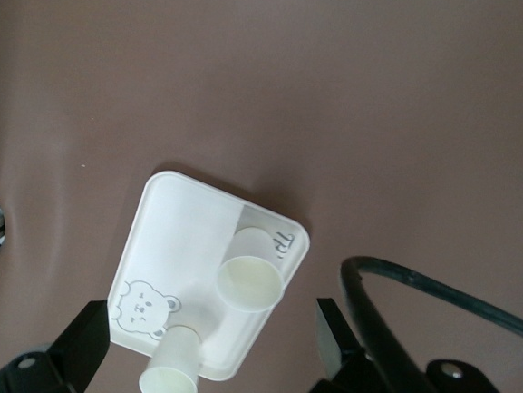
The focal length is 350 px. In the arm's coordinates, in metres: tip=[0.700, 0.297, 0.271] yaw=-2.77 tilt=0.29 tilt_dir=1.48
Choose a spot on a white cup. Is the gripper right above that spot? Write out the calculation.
White cup: at (171, 372)
Spot straight below the gripper: (253, 143)
Gap right in the image ~ -0.094 m
Gap up in the image ~ -0.278 m
Image right, in the arm's axes = (cos(yaw), sin(yaw)) = (cos(-2.77), sin(-2.77)) = (-0.932, -0.363)
Image up, in the arm's axes = (-sin(yaw), cos(yaw)) = (0.363, -0.932)
Move = gap right * image right + gap up * image up = -0.094 * (-0.932, -0.363) + (-0.278) * (0.363, -0.932) = (-0.013, 0.293) m
Goal = tip + move = (0.700, 0.297) + (-0.013, 0.293) = (0.687, 0.590) m
Distance to move = sqrt((-0.013)**2 + 0.293**2) = 0.293 m
Lined up (within 0.02 m)? 0.293 >= 0.02, so no
